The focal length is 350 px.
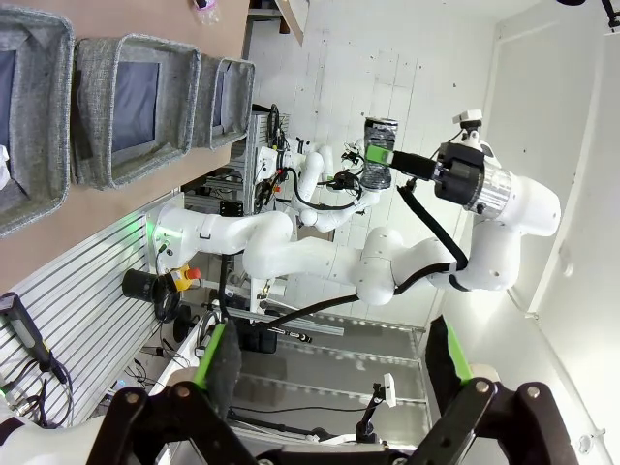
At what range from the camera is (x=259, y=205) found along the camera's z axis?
87.29 inches

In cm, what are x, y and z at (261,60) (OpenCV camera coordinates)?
(-58.3, -194.5, 346.1)

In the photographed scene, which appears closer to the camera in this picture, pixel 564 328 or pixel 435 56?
pixel 564 328

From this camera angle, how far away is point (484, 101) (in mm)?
3399

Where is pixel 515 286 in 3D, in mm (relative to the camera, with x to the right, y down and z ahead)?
(1510, 352, 2330)

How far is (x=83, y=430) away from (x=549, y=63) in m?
3.259

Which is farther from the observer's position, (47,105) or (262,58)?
(262,58)

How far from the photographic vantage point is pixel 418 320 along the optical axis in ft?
13.665

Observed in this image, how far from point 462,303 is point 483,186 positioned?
318.6 centimetres

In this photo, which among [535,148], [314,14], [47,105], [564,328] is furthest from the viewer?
[314,14]

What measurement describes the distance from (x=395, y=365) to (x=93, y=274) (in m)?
3.498

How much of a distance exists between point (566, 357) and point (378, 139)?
1.876 meters

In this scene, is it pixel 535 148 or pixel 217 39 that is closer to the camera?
pixel 217 39

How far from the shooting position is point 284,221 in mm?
1015

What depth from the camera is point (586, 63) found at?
1606 mm

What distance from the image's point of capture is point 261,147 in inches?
79.48

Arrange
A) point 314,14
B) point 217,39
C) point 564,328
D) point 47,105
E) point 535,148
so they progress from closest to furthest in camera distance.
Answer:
1. point 47,105
2. point 217,39
3. point 564,328
4. point 535,148
5. point 314,14

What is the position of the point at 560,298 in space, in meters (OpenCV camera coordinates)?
(1.488, 0.360, 1.745)

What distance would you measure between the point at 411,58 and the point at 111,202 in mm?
3660

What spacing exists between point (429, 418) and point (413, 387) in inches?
16.18

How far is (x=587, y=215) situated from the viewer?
1.609m

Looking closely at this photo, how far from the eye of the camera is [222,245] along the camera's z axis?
98.2cm

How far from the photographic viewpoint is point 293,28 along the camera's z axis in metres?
2.423
